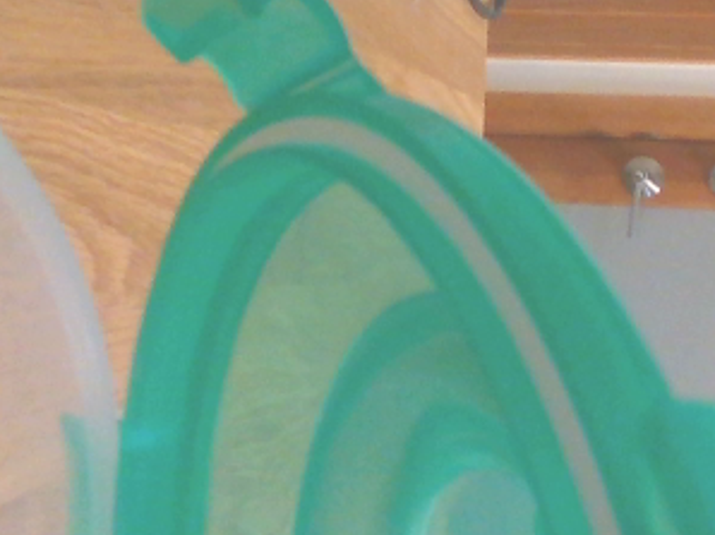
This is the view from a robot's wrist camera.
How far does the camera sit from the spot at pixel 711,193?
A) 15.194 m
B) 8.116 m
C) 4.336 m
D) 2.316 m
D) 2.316 m
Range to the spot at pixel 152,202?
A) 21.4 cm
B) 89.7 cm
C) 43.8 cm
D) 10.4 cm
C) 43.8 cm
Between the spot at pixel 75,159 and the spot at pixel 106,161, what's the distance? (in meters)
0.017 m
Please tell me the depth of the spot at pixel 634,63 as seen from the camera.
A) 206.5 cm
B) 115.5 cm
A) 206.5 cm
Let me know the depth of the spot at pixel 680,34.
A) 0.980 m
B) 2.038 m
B) 2.038 m
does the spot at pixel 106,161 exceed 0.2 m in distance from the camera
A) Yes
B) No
A) Yes
